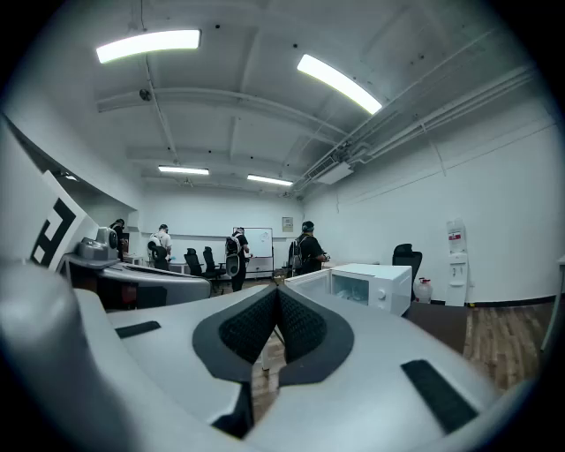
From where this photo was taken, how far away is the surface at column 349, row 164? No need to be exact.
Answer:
261 cm
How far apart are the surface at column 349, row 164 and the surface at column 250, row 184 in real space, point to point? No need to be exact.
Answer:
295 cm
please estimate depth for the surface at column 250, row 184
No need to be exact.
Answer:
418 cm
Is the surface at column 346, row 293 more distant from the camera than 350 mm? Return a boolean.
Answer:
true
